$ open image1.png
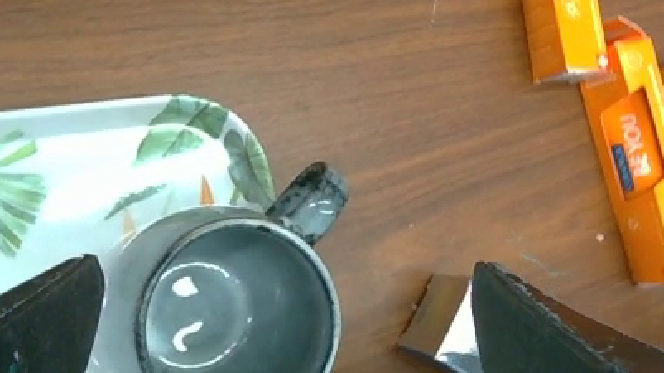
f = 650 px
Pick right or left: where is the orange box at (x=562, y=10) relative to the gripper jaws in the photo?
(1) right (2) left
1
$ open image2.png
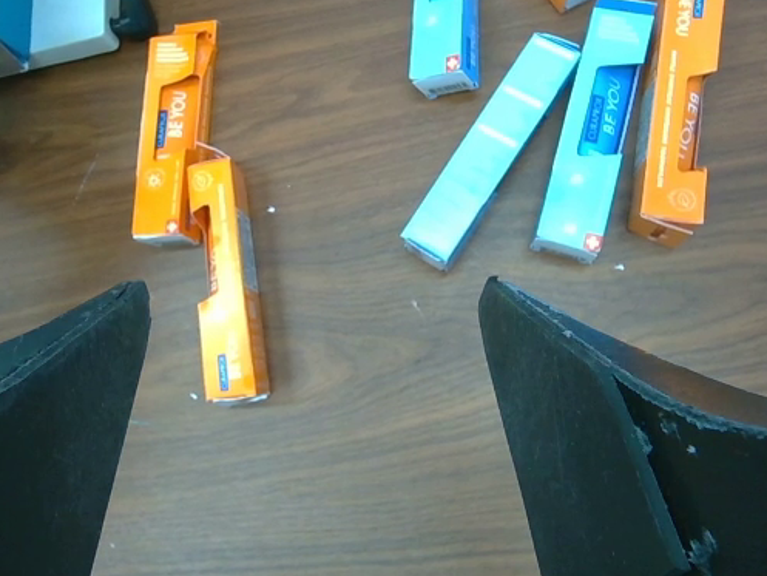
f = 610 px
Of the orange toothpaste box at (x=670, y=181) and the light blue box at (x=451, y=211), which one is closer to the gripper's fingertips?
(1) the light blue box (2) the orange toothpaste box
1
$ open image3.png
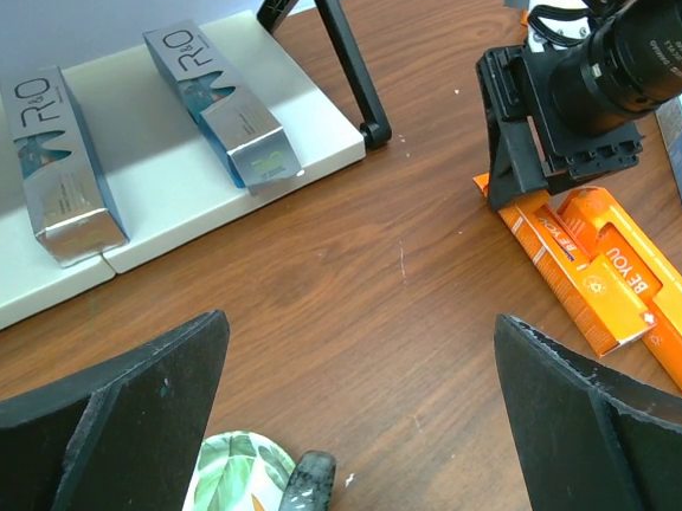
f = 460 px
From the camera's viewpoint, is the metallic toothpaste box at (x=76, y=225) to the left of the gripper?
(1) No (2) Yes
2
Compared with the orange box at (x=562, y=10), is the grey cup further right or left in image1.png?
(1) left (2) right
1
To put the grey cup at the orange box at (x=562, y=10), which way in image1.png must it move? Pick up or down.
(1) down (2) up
2
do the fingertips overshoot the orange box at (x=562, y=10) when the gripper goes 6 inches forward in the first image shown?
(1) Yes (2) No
2
